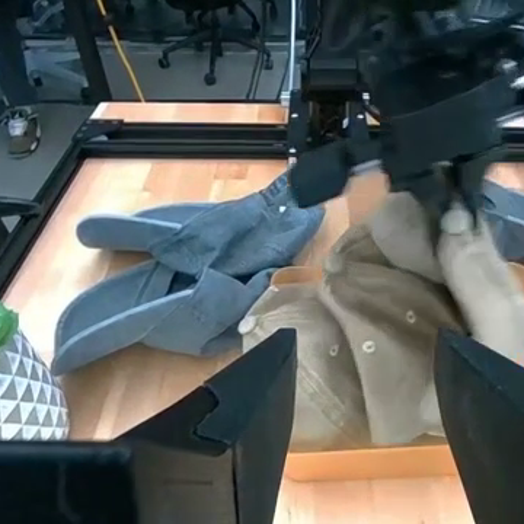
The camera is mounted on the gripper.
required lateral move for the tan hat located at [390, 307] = right
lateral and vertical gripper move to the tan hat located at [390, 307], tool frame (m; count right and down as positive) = 0.036, 0.091
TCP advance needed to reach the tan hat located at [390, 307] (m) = 0.218
